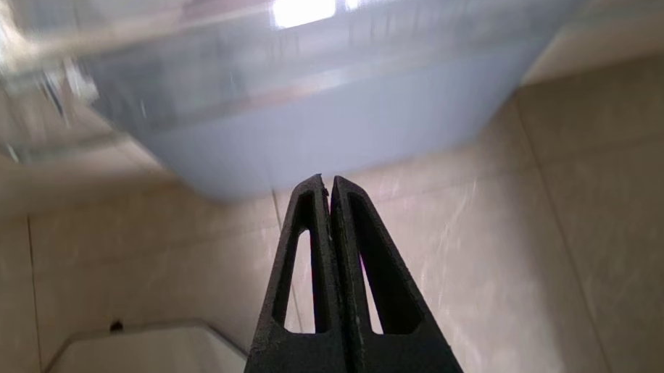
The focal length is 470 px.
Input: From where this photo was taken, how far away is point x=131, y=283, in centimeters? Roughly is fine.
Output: 106 centimeters.
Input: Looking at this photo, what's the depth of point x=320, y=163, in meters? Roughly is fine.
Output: 0.95 meters.
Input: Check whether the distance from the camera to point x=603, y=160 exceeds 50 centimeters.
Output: Yep.
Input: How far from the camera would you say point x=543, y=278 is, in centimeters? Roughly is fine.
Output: 107 centimeters.
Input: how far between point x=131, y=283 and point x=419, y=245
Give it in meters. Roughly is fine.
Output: 0.68 meters.
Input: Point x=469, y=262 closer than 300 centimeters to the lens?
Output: Yep.
